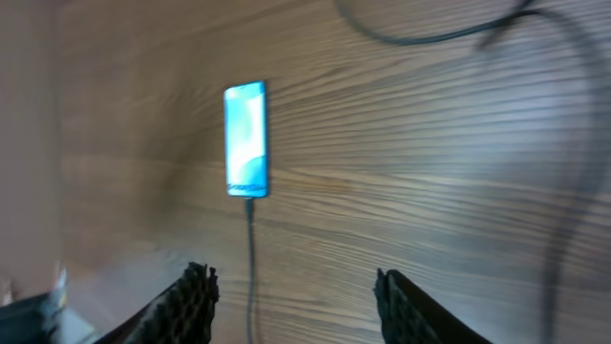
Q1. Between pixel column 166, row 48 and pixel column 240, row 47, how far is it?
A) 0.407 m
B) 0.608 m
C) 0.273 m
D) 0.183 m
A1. D)

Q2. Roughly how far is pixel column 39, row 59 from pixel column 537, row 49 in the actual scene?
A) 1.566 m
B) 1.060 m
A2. B)

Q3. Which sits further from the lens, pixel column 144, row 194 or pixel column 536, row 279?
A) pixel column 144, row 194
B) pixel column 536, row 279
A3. A)

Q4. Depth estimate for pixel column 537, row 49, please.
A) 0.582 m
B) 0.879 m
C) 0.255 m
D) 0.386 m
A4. C)

